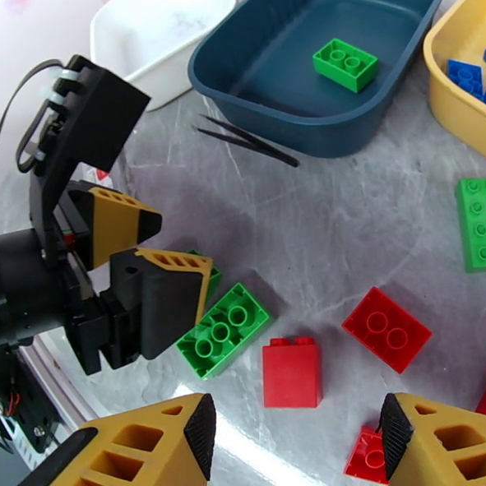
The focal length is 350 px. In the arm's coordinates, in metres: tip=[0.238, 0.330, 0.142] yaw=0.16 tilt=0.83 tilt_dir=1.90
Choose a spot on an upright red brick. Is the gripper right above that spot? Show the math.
Upright red brick: at (291, 370)
Going straight down, the gripper lands at: (335, 380)
Gap right in the picture ~ -0.023 m
Gap up in the picture ~ 0.009 m
Picture right, in the arm's axes = (cos(yaw), sin(yaw)) = (cos(0.16), sin(0.16)) = (0.987, 0.159)
Picture up, in the arm's axes = (-sin(yaw), cos(yaw)) = (-0.159, 0.987)
Move = gap right * picture right + gap up * picture up = -0.023 * (0.987, 0.159) + 0.009 * (-0.159, 0.987) = (-0.024, 0.005) m
Goal = tip + move = (0.238, 0.330) + (-0.024, 0.005) = (0.214, 0.335) m
Length of the move = sqrt((-0.024)**2 + 0.005**2) = 0.025 m
Lined up (within 0.02 m)? 0.025 >= 0.02, so no
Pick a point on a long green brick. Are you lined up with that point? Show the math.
Long green brick: at (483, 222)
Going straight down, the gripper lands at: (335, 380)
Gap right in the picture ~ 0.107 m
Gap up in the picture ~ 0.095 m
Picture right, in the arm's axes = (cos(yaw), sin(yaw)) = (cos(0.16), sin(0.16)) = (0.987, 0.159)
Picture up, in the arm's axes = (-sin(yaw), cos(yaw)) = (-0.159, 0.987)
Move = gap right * picture right + gap up * picture up = 0.107 * (0.987, 0.159) + 0.095 * (-0.159, 0.987) = (0.091, 0.111) m
Goal = tip + move = (0.238, 0.330) + (0.091, 0.111) = (0.329, 0.441) m
Length of the move = sqrt(0.091**2 + 0.111**2) = 0.144 m
Lined up (within 0.02 m)? 0.144 >= 0.02, so no
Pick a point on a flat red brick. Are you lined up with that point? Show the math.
Flat red brick: at (386, 328)
Going straight down, the gripper lands at: (335, 380)
Gap right in the picture ~ 0.034 m
Gap up in the picture ~ 0.032 m
Picture right, in the arm's axes = (cos(yaw), sin(yaw)) = (cos(0.16), sin(0.16)) = (0.987, 0.159)
Picture up, in the arm's axes = (-sin(yaw), cos(yaw)) = (-0.159, 0.987)
Move = gap right * picture right + gap up * picture up = 0.034 * (0.987, 0.159) + 0.032 * (-0.159, 0.987) = (0.028, 0.037) m
Goal = tip + move = (0.238, 0.330) + (0.028, 0.037) = (0.266, 0.367) m
Length of the move = sqrt(0.028**2 + 0.037**2) = 0.046 m
Lined up (within 0.02 m)? 0.046 >= 0.02, so no
